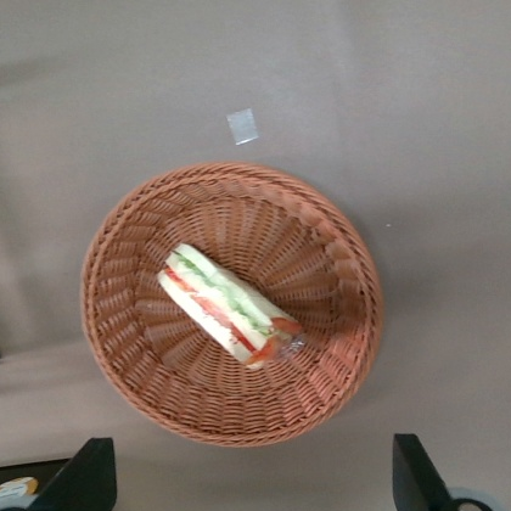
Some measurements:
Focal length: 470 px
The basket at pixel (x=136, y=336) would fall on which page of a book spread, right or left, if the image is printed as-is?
Left
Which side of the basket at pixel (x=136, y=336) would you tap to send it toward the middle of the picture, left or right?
Left
